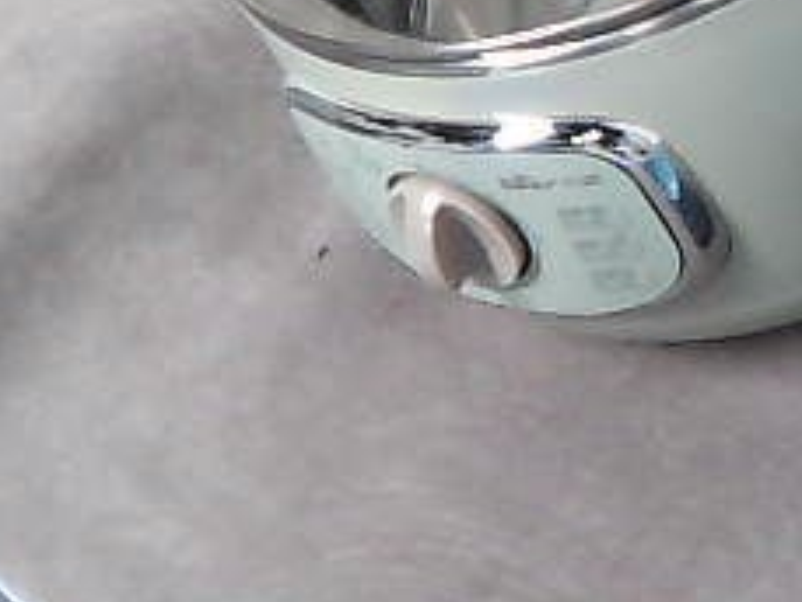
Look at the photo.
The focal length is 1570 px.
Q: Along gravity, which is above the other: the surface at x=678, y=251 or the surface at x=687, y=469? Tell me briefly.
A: It's the surface at x=678, y=251.
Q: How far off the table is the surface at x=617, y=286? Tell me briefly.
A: It's 2.5 in up.
